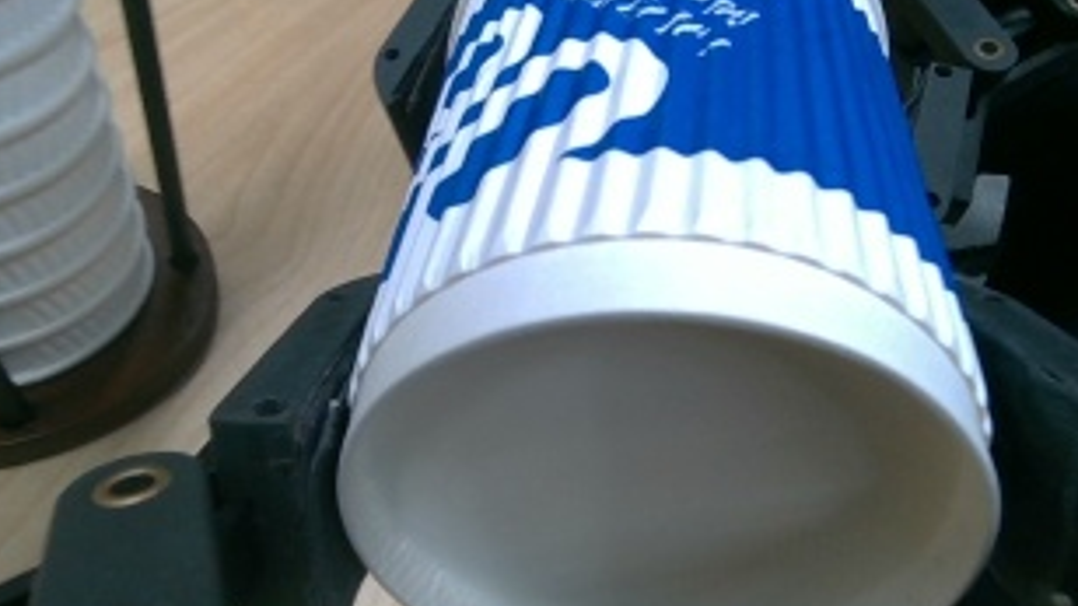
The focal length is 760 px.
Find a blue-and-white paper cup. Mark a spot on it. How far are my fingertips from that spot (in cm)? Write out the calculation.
Where the fingertips would meet: at (639, 330), depth ~ 11.4 cm
Blue-and-white paper cup: at (670, 481), depth ~ 7.0 cm
Forward = object depth - fingertip depth = 7.0 - 11.4 = -4.4 cm
Right of the fingertips ~ -0.1 cm
Down from the fingertips ~ 1.1 cm
Straight-line distance = sqrt(forward**2 + right**2 + down**2) = sqrt((-4.4)**2 + (-0.1)**2 + 1.1**2) = 4.5 cm
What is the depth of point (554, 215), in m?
0.06
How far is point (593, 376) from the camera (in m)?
0.06
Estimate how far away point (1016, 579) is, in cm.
7.4
